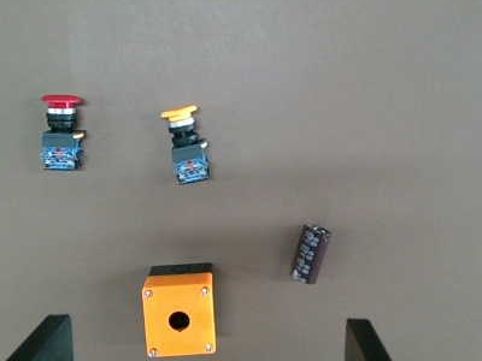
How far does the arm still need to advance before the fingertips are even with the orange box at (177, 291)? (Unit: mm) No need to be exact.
303 millimetres.
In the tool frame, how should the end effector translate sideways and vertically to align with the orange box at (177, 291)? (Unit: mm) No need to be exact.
Left: 54 millimetres; down: 110 millimetres.
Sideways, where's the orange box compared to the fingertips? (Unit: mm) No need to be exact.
Left: 54 millimetres.
